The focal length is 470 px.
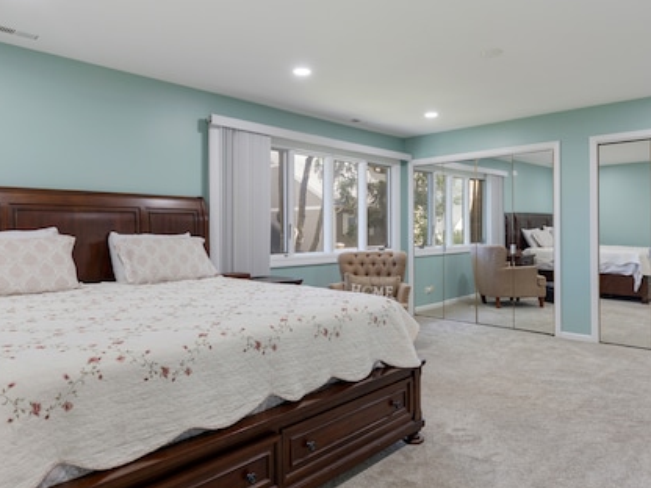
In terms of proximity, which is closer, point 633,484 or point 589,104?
point 633,484

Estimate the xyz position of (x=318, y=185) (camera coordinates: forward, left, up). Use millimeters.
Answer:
(5789, 87, 731)

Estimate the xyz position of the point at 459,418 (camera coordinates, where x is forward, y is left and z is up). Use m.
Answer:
(2.99, -0.84, -1.10)

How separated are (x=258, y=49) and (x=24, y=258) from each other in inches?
83.2

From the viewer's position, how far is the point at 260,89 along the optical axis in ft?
14.4

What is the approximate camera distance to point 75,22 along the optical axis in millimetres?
2981

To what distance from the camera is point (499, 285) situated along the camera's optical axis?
5889 millimetres

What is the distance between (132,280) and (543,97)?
415 cm

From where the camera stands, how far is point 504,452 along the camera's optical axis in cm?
254

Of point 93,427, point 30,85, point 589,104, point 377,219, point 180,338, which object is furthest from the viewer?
point 377,219

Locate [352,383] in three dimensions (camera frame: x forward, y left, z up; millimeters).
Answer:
(2345, -135, -690)

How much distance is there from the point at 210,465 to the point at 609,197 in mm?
4728

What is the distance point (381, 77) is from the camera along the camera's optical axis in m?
4.06

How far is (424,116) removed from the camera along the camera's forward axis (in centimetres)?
540

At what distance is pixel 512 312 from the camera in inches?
225

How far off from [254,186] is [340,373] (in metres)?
2.79

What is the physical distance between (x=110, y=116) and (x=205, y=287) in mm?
1712

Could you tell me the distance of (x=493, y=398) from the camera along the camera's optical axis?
3.34m

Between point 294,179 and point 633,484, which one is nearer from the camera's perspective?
point 633,484

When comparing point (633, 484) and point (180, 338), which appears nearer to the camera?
point (180, 338)

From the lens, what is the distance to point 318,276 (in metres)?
5.56

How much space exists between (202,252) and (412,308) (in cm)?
352

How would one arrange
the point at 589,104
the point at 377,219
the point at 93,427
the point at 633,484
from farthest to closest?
the point at 377,219
the point at 589,104
the point at 633,484
the point at 93,427
